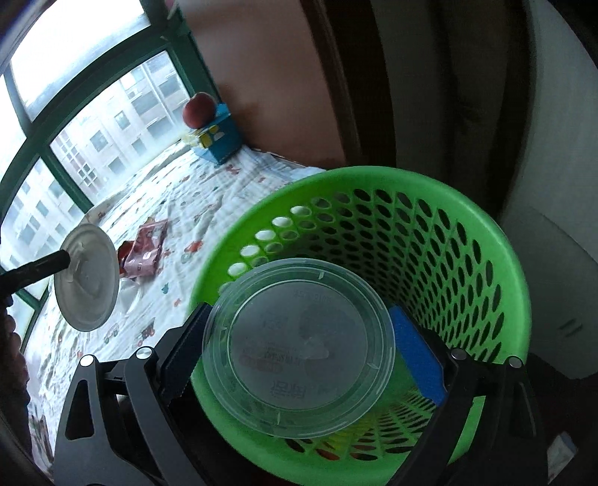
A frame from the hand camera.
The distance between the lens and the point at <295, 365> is 103 mm.
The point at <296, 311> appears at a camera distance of 114 mm.
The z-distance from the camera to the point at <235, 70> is 278 mm.
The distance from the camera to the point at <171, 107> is 663 mm.
